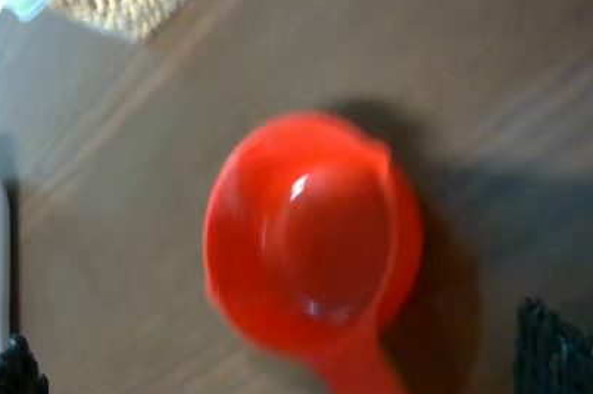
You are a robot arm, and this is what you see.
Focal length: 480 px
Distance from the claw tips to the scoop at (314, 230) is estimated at 7.0 cm.
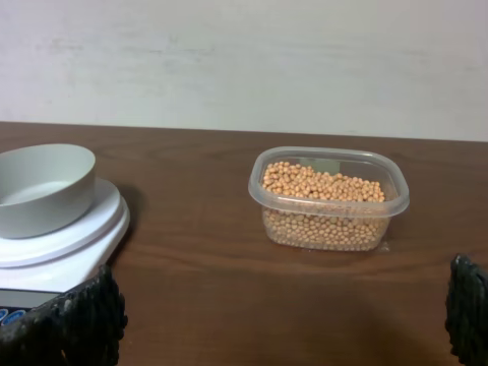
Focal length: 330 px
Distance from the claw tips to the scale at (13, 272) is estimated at 30.6 cm.
